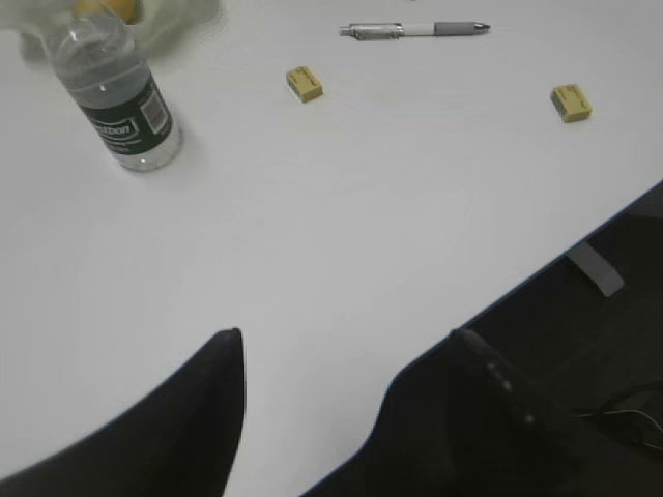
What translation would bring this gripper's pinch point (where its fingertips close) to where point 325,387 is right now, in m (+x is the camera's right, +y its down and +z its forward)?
(-0.007, 0.068, 0.213)

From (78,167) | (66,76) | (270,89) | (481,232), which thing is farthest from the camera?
(270,89)

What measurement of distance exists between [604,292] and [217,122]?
39.34 inches

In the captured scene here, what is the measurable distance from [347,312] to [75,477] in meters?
0.298

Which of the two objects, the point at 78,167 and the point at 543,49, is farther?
the point at 543,49

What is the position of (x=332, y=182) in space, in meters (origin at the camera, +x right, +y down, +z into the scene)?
(0.000, -0.038, 0.414)

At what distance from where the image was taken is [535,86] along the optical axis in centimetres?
45.6

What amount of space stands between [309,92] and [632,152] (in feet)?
0.893

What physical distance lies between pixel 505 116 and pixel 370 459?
298 mm

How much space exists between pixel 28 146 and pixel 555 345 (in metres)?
1.025

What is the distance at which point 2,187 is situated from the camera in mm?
427

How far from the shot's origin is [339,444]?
1.035 ft

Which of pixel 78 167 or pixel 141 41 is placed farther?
pixel 141 41

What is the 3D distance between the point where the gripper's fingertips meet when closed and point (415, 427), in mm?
225

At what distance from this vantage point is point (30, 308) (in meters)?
0.371

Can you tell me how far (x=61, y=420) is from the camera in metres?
0.330

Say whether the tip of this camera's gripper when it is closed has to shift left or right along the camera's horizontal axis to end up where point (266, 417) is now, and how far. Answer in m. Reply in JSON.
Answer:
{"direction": "left", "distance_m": 0.044}

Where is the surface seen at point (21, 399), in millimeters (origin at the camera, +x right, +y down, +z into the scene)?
(-204, 112, 338)

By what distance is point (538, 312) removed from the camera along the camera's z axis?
1.123 meters

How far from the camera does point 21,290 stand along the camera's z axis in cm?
37.8

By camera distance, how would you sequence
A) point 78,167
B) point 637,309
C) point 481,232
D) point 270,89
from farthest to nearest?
point 637,309, point 270,89, point 78,167, point 481,232

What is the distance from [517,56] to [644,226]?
946 mm

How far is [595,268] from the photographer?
1.149 metres

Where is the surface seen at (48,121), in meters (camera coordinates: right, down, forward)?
(-0.255, -0.097, 0.462)

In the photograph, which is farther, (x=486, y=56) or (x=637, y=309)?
(x=637, y=309)

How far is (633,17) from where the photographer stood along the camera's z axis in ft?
1.627

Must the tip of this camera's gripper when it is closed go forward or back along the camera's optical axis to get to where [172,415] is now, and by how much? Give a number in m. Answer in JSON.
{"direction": "back", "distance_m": 0.039}
